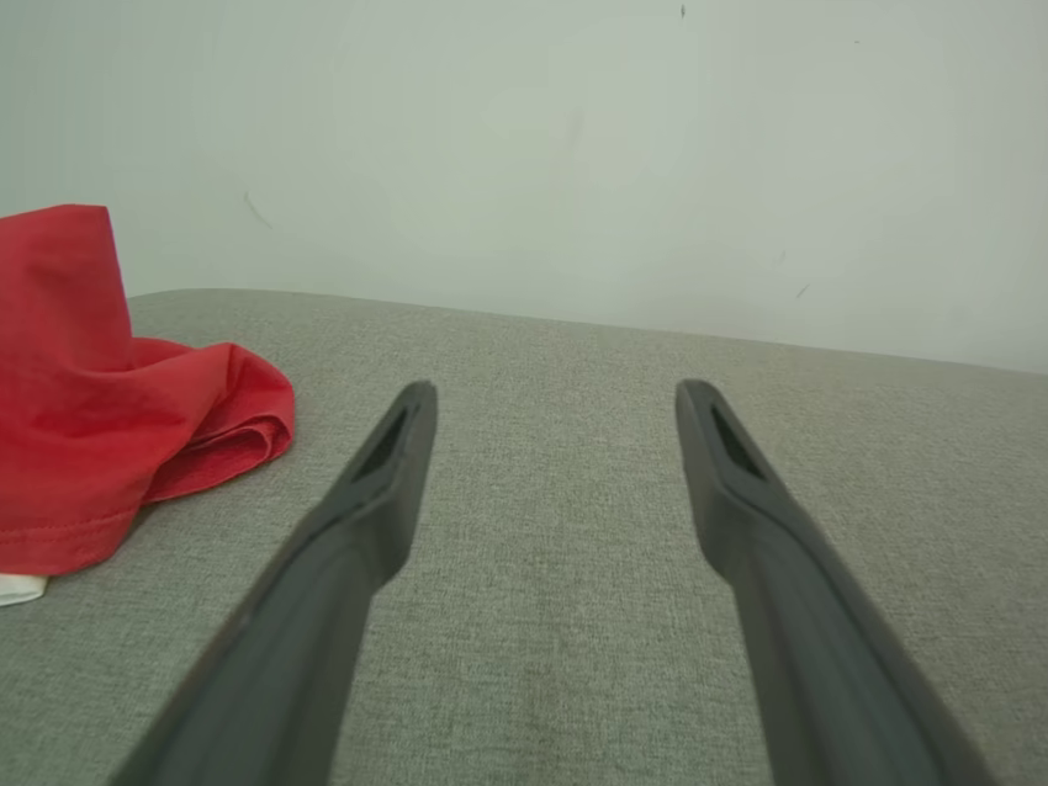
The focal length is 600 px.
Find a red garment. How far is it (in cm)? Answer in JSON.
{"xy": [20, 423], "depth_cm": 20.7}
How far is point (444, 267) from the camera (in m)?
0.585
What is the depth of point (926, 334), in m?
0.610
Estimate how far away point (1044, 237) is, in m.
0.567
